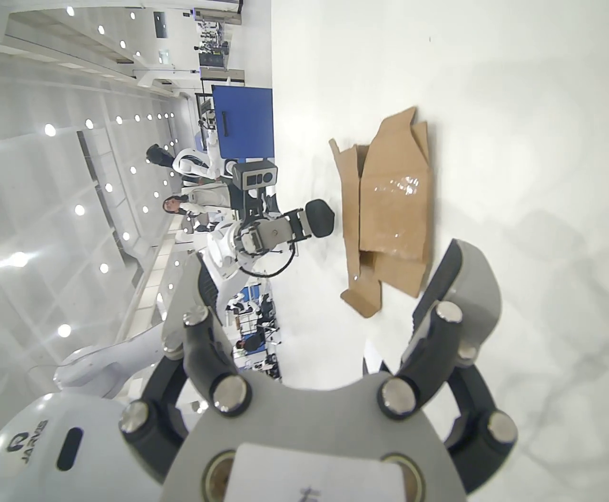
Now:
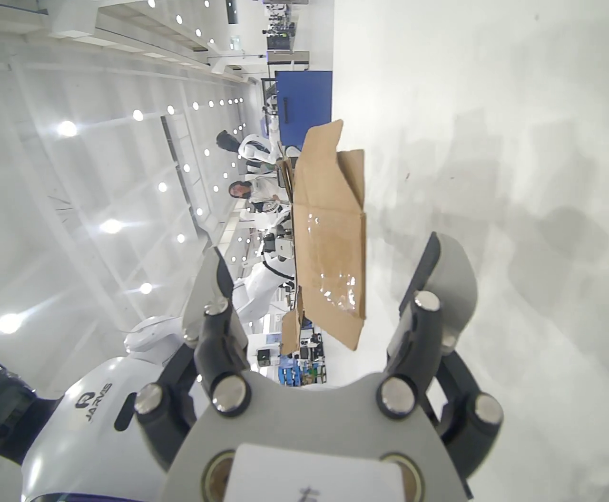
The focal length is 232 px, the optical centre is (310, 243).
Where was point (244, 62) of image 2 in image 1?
[175, 77]
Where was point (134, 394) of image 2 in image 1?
[76, 429]
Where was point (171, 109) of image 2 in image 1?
[89, 123]
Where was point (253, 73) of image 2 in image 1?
[185, 88]
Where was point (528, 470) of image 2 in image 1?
hidden
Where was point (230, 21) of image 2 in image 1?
[158, 34]
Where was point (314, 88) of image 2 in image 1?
[254, 103]
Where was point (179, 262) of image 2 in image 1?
[105, 295]
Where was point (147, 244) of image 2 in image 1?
[63, 277]
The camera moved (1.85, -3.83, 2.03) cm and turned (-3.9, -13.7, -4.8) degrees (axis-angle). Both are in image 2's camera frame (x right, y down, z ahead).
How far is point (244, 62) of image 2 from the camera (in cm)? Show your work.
Same point in image 1: (175, 77)
Lens distortion: too large to triangulate
Depth ≈ 556.0 cm
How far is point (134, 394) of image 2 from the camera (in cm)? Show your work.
Same point in image 1: (76, 429)
Lens distortion: too large to triangulate
Depth ≈ 41.0 cm
